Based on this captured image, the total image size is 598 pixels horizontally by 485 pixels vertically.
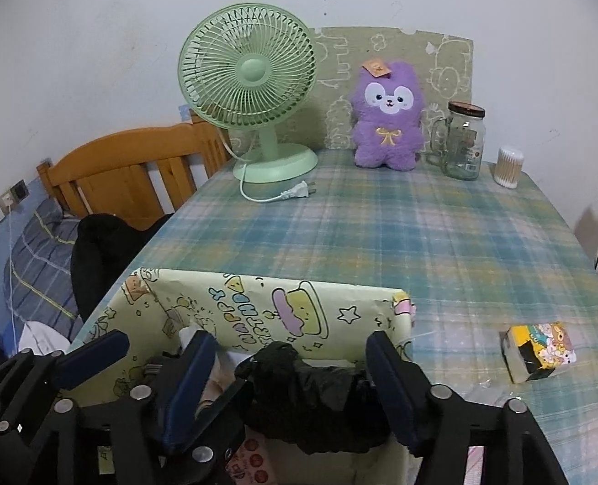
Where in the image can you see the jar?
[463,142]

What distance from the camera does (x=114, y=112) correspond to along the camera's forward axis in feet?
2.090

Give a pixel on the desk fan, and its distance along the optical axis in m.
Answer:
(251, 82), 0.359 m

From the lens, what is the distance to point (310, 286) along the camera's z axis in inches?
6.37

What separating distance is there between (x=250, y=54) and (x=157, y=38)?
0.394 m

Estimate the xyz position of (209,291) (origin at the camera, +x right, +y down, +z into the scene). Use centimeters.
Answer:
(-6.0, 3.2, 17.8)

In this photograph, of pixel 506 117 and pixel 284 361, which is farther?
pixel 506 117

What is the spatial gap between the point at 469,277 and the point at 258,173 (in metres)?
0.394

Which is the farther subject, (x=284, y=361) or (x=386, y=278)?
(x=386, y=278)

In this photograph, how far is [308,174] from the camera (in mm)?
516

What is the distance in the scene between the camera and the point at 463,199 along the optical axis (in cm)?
40.8

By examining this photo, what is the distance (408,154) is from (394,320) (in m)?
0.424

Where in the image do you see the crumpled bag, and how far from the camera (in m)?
[315,388], 0.107 m

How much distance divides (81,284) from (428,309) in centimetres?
80.7

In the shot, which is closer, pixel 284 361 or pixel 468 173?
pixel 284 361

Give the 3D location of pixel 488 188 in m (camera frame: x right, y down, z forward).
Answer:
(0.354, -0.108, 0.435)

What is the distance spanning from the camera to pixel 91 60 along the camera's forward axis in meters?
0.531

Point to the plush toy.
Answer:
(388, 118)

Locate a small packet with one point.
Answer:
[539,352]

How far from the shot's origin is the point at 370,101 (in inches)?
18.21

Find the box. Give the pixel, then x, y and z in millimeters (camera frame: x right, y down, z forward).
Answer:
(273, 310), at (-16, 43, 175)

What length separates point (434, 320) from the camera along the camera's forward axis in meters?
0.241

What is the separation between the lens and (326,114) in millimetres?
570
